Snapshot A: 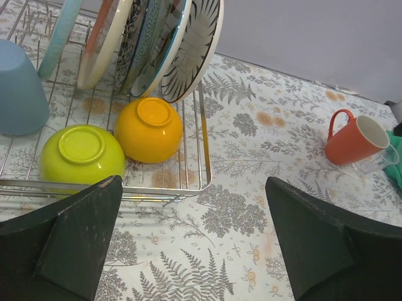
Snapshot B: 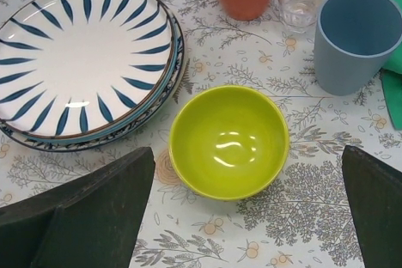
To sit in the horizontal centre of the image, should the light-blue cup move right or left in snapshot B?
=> left
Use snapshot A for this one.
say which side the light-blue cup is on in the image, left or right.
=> left
